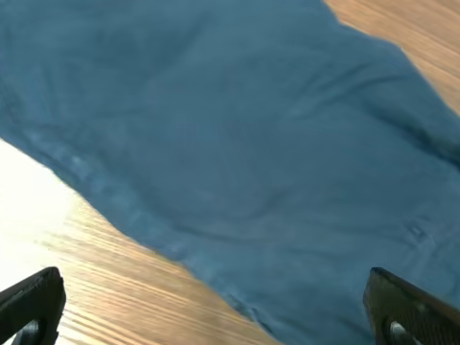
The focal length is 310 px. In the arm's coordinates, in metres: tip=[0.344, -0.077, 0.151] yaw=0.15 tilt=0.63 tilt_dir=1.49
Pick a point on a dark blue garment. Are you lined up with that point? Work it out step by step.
Dark blue garment: pixel (247, 128)
Spot straight below the gripper: (184, 245)
Offset right in the image: about 0.051 m
Offset up in the image: about 0.096 m
Image right, in the arm's axes = (cos(yaw), sin(yaw)) = (cos(0.15), sin(0.15)) = (0.989, 0.149)
Image up, in the arm's axes = (-sin(yaw), cos(yaw)) = (-0.149, 0.989)
Move = offset right * image right + offset up * image up = 0.051 * (0.989, 0.149) + 0.096 * (-0.149, 0.989) = (0.036, 0.103) m
Goal = tip + move = (0.344, -0.077) + (0.036, 0.103) = (0.380, 0.026) m
Distance to move = sqrt(0.036^2 + 0.103^2) = 0.109 m
Lined up (within 0.02 m)? 0.109 >= 0.02, so no
